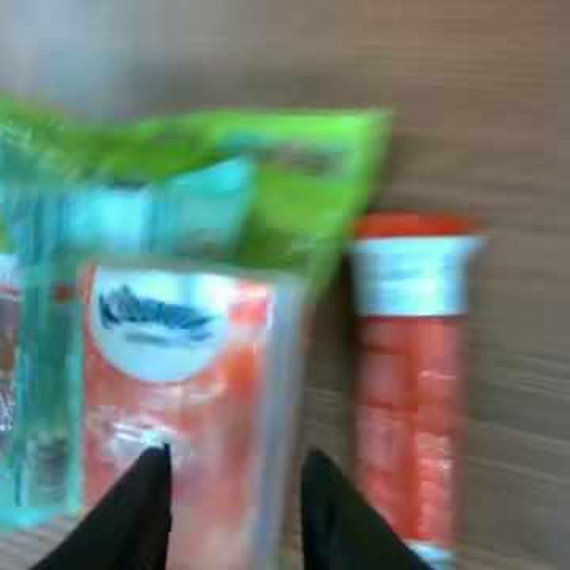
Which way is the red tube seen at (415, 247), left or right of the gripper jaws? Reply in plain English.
Right, that's it.
